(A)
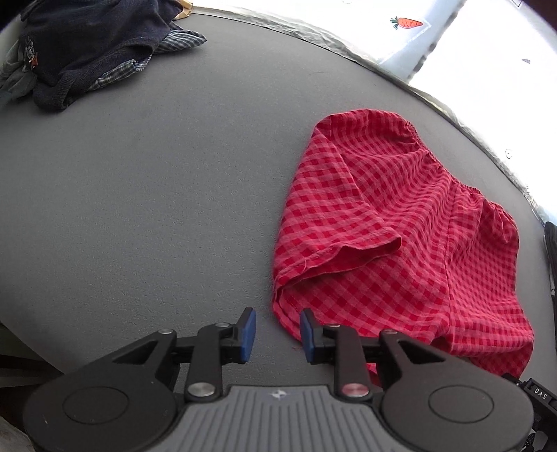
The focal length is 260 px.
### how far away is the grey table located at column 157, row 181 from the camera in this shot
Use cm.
23.7 centimetres.

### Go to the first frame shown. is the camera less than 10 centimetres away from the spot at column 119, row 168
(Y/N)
N.

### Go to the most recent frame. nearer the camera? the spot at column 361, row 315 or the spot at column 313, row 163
The spot at column 361, row 315.

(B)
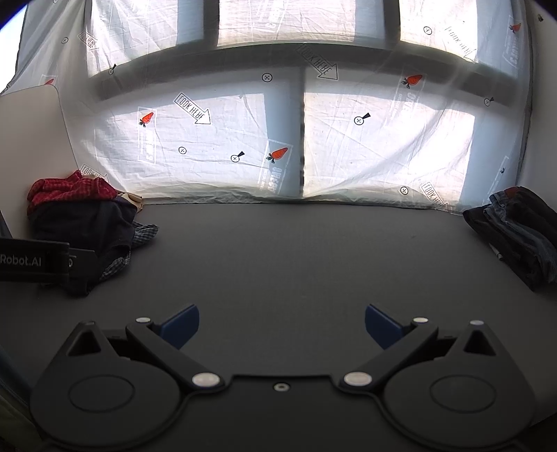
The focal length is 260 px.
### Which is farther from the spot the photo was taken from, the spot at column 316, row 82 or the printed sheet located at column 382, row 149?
The printed sheet located at column 382, row 149.

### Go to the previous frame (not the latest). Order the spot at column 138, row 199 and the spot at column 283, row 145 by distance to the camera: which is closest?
The spot at column 138, row 199.

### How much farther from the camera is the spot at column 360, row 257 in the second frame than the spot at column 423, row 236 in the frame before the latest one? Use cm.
34.1 centimetres.

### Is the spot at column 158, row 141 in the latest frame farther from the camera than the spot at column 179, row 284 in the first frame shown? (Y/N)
Y.

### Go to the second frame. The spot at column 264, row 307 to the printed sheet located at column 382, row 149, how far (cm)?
59.7 centimetres.

